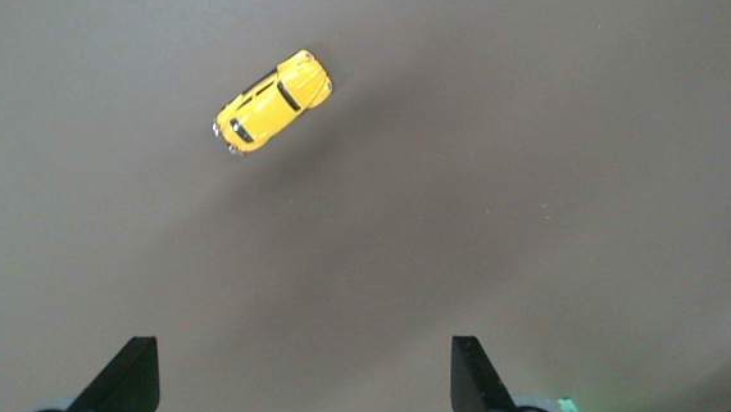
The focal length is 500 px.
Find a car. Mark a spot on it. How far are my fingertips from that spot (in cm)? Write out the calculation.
Where the fingertips would meet: at (306, 345), depth ~ 16.4 cm
Car: at (272, 102), depth ~ 41.9 cm
Forward = object depth - fingertip depth = 41.9 - 16.4 = 25.5 cm
Right of the fingertips ~ -4.4 cm
Down from the fingertips ~ -10.9 cm
Total distance = sqrt(forward**2 + right**2 + down**2) = sqrt(25.5**2 + (-4.4)**2 + (-10.9)**2) = 28.1 cm
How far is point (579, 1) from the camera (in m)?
0.456
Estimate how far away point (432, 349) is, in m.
0.550
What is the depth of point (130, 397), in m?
0.130
